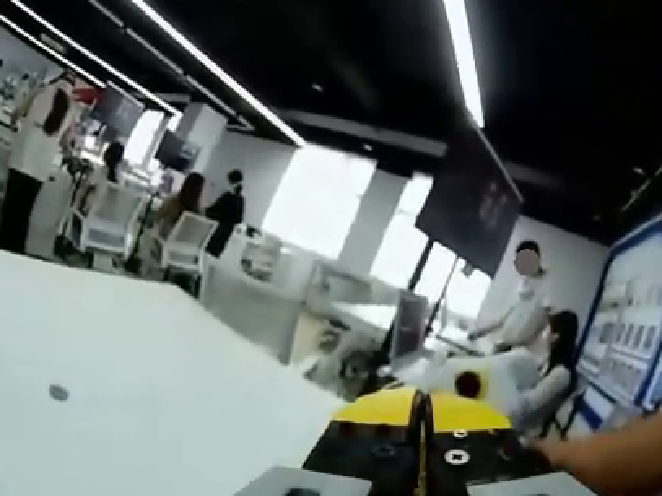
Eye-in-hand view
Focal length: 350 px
Where along the depth axis is the point at (x=233, y=129), counting from the camera?
Answer:
20.8 feet
Where along the depth axis is the point at (x=257, y=426), counting from the camera?
Answer:
2.0 feet
Where along the depth axis is the point at (x=399, y=43), counting from the camera?
Answer:
8.1 feet
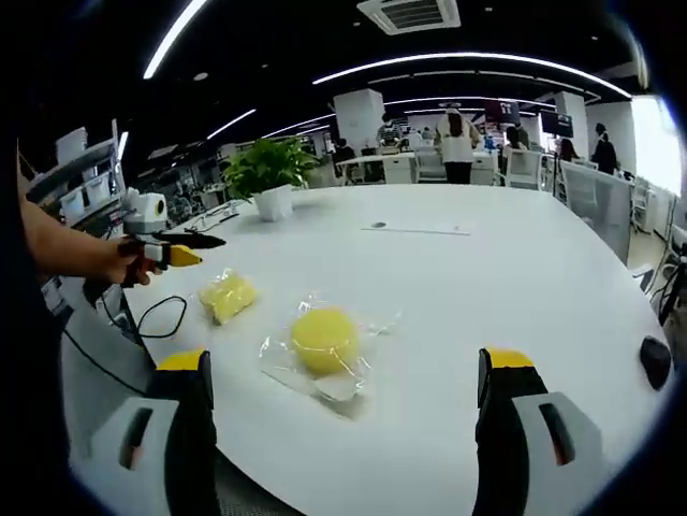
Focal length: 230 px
Where along the depth axis is the point at (x=381, y=152), counting from the camera?
Answer:
12.2 feet
Where along the depth axis is the point at (x=385, y=349), counting from the camera?
Answer:
0.8 feet
Where along the depth axis is the point at (x=367, y=114), counting from the camera?
Answer:
15.9 feet
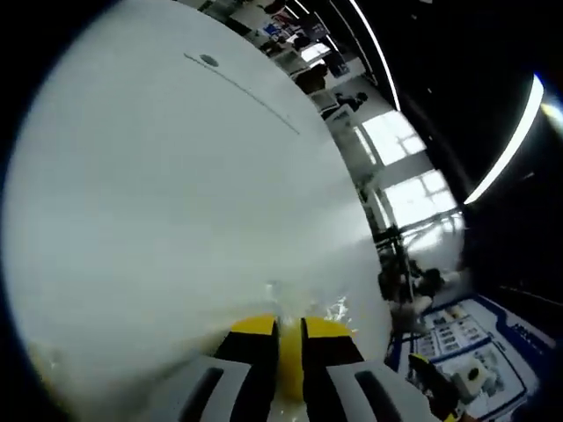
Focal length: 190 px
Where along the depth axis is the point at (x=239, y=121), counting from the camera?
Answer:
0.6 feet
Where along the depth axis is the point at (x=384, y=357), counting from the camera?
Answer:
1.2 feet
Where along the depth axis is the point at (x=262, y=300), counting from the camera?
Answer:
0.4 feet
